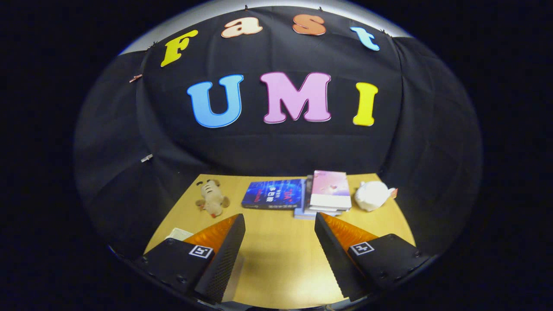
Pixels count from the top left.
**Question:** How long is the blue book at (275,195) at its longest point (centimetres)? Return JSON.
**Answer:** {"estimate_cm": 26.9}

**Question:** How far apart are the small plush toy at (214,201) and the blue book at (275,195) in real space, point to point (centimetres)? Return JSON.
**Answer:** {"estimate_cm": 28.3}

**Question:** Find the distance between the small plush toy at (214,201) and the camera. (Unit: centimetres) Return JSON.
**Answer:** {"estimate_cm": 57.0}

